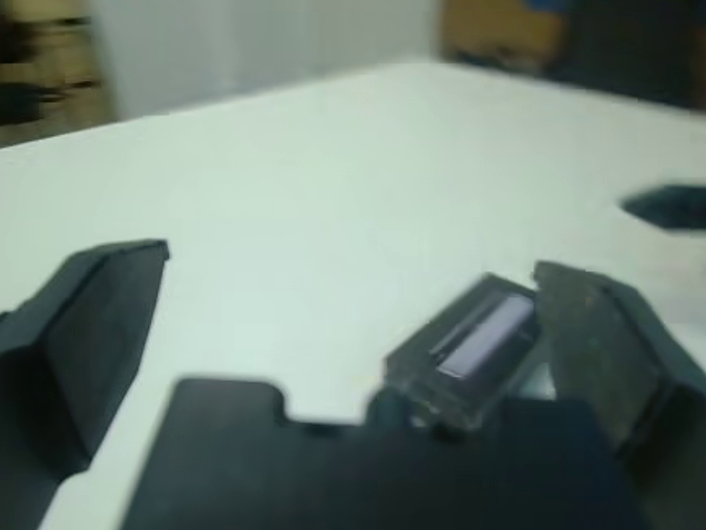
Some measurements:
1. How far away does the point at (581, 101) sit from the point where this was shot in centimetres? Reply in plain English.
From the look of it, the point at (581, 101) is 81.4 cm from the camera.
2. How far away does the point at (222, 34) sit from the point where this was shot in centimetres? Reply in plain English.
From the look of it, the point at (222, 34) is 259.5 cm from the camera.
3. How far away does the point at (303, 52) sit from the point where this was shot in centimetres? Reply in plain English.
From the look of it, the point at (303, 52) is 287.3 cm from the camera.
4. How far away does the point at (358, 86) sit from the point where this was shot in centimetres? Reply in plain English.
From the look of it, the point at (358, 86) is 85.9 cm from the camera.
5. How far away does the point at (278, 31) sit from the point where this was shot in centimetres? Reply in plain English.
From the look of it, the point at (278, 31) is 275.2 cm from the camera.
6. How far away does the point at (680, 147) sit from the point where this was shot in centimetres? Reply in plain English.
From the look of it, the point at (680, 147) is 63.3 cm from the camera.
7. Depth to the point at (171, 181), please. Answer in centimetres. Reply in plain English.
The camera sees the point at (171, 181) at a depth of 49.0 cm.
